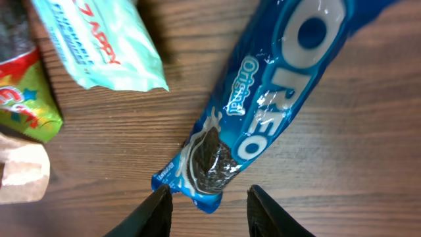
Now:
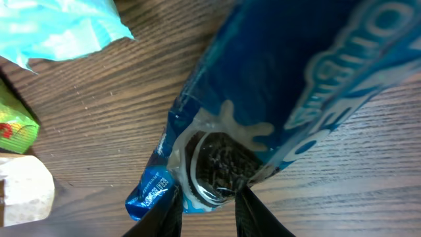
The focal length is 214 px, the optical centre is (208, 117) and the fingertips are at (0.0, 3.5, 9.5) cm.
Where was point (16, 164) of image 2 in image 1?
[23, 149]
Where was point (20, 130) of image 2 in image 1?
[45, 124]
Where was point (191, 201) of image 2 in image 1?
[184, 180]
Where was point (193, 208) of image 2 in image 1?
[183, 187]
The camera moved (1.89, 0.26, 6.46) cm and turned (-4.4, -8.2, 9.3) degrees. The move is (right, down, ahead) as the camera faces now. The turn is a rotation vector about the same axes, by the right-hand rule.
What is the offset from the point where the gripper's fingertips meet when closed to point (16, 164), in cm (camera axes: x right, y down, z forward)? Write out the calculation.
Match in image 1: (23, 149)
Lens distortion: small
Corrected for the turn = (23, 149) rotated by (4.4, 8.2, -9.3) degrees = (78, 154)
Parallax in x = 78 - 16 = 62 px
Pixels from centre = 78 - 208 = -130 px
Depth = (focal length · move right - pixels from centre · move ahead) / parallax = (214 · 1.89 - (-130) · 6.46) / 62 = (404.46 - (-839.8)) / 62 = 1244.26 / 62 = 20.1 cm
Right of the camera ≈ -18.3 cm
Down from the camera ≈ 4.4 cm
Offset = (right, down, depth) - fingertips = (-18.3, 4.4, 20.1) - (0.0, 3.5, 9.5) = (-18.3, 0.9, 10.6) cm
Between the fingers? no
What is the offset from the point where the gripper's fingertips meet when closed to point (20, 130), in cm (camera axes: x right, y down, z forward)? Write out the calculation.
Match in image 1: (45, 124)
Lens distortion: small
Corrected for the turn = (45, 124) rotated by (4.4, 8.2, -9.3) degrees = (91, 129)
Parallax in x = 91 - 20 = 71 px
Pixels from centre = 91 - 208 = -117 px
Depth = (focal length · move right - pixels from centre · move ahead) / parallax = (214 · 1.89 - (-117) · 6.46) / 71 = (404.46 - (-755.82)) / 71 = 1160.28 / 71 = 16.3 cm
Right of the camera ≈ -14.5 cm
Down from the camera ≈ 1.0 cm
Offset = (right, down, depth) - fingertips = (-14.5, 1.0, 16.3) - (0.0, 3.5, 9.5) = (-14.5, -2.5, 6.8) cm
Between the fingers? no
